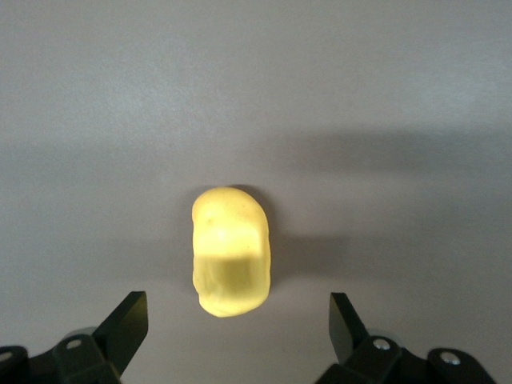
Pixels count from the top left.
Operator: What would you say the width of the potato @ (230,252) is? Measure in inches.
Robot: Around 2 in across.
